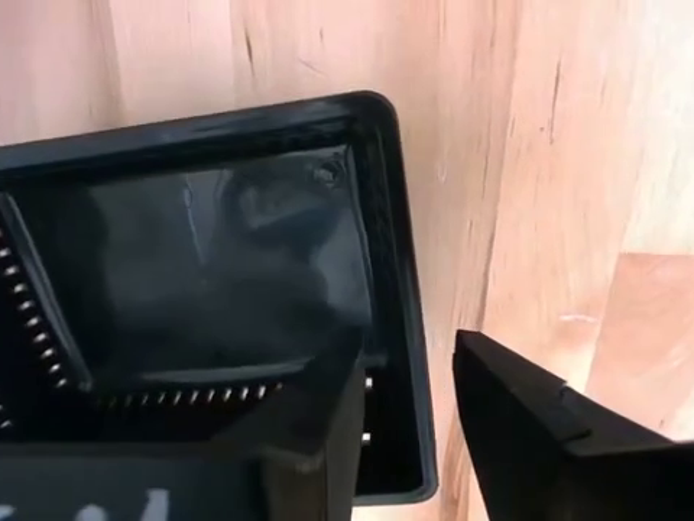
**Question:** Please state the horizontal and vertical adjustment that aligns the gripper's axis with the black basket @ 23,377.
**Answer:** 144 mm to the left, 48 mm down

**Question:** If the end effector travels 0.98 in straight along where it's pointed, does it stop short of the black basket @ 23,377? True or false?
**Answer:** true

